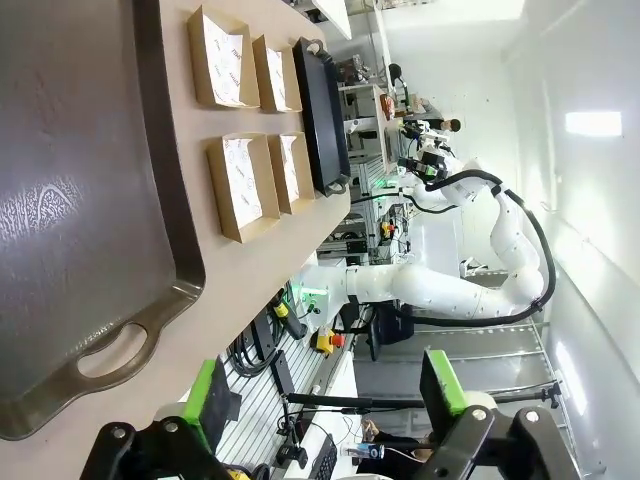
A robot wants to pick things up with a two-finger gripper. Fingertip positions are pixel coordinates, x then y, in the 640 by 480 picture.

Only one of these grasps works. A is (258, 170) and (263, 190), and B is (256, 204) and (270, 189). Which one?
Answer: B

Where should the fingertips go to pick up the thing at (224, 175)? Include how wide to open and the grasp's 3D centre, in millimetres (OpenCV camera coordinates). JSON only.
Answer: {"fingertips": [[248, 209], [255, 247]], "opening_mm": 59, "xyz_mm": [-102, -23, 542]}

